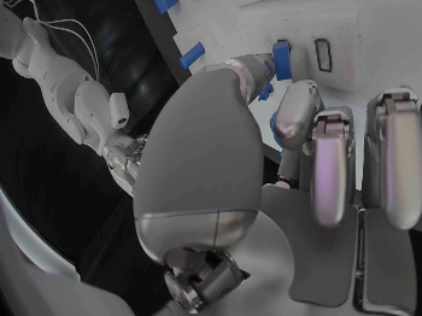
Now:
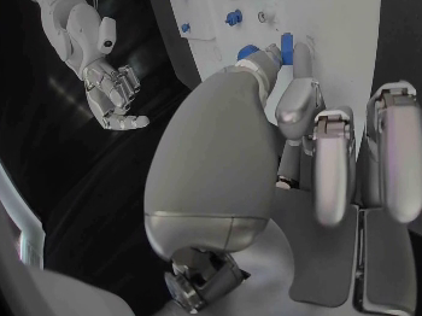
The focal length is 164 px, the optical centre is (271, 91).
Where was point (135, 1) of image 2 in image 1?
[134, 33]
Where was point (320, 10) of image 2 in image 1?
[361, 106]
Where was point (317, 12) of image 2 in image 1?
[358, 107]
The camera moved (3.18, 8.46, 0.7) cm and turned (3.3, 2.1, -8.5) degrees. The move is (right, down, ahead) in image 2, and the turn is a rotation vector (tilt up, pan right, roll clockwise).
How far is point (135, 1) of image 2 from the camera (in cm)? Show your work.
Match in image 1: (134, 33)
Lens distortion: too large to triangulate
Depth ≈ 75.1 cm
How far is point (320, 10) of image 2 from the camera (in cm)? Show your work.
Match in image 1: (361, 106)
Lens distortion: too large to triangulate
Depth ≈ 12.9 cm
